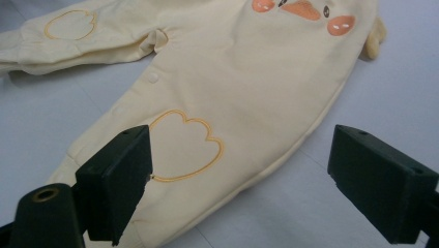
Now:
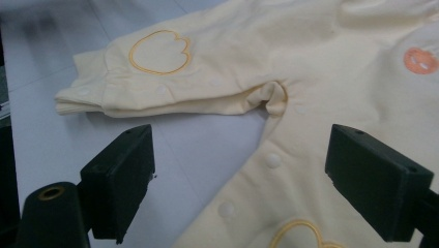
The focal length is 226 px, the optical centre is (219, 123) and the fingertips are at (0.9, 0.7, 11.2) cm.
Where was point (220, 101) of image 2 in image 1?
[120, 52]
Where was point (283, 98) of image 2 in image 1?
[165, 40]
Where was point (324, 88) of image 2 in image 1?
[198, 31]
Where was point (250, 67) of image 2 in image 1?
[141, 24]
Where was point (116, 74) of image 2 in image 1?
[30, 40]
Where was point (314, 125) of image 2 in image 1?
[185, 53]
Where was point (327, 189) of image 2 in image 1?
[190, 88]
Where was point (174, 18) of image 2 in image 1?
[83, 1]
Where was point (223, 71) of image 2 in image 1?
[120, 30]
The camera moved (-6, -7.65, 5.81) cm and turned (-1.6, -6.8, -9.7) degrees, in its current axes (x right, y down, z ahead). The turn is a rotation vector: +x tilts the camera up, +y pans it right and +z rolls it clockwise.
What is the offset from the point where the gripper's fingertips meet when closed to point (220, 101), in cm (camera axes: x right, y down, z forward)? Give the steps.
In image 1: (120, 52)
Lens distortion: small
With the camera's turn undone = (120, 52) rotated by (1.6, 6.8, 9.7) degrees = (163, 35)
Parallax in y = 35 - 101 = -66 px
Pixels from centre = 35 - 123 = -88 px
Depth = (focal length · move down - pixels from centre · move ahead) / parallax = (226 · (-7.65) - (-88) · 5.81) / (-66) = (-1728.9 - (-511.28)) / (-66) = -1217.62 / (-66) = 18.4 cm
Right of the camera = (x - centre x) · depth / focal length = (220 - 219) · 18.4 / 226 = 0.1 cm
Down from the camera = (y - centre y) · depth / focal length = (101 - 123) · 18.4 / 226 = -1.8 cm
Offset = (right, down, depth) - fingertips = (0.1, -1.8, 18.4) - (0.9, 0.7, 11.2) = (-0.8, -2.5, 7.2) cm
Is that point where the fingertips would close? no
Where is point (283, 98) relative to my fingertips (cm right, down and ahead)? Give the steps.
In image 1: (165, 40)
Lens distortion: small
With the camera's turn undone = (165, 40) rotated by (1.6, 6.8, 9.7) degrees = (207, 29)
Parallax in x = 207 - 283 = -76 px
Pixels from centre = 207 - 219 = -12 px
Depth = (focal length · move right - pixels from centre · move ahead) / parallax = (226 · (-6) - (-12) · 5.81) / (-76) = (-1356 - (-69.72)) / (-76) = -1286.28 / (-76) = 16.9 cm
Right of the camera = (x - centre x) · depth / focal length = (283 - 219) · 16.9 / 226 = 4.8 cm
Down from the camera = (y - centre y) · depth / focal length = (98 - 123) · 16.9 / 226 = -1.9 cm
Offset = (right, down, depth) - fingertips = (4.8, -1.9, 16.9) - (0.9, 0.7, 11.2) = (3.9, -2.6, 5.7) cm
Is that point where the fingertips would close? no
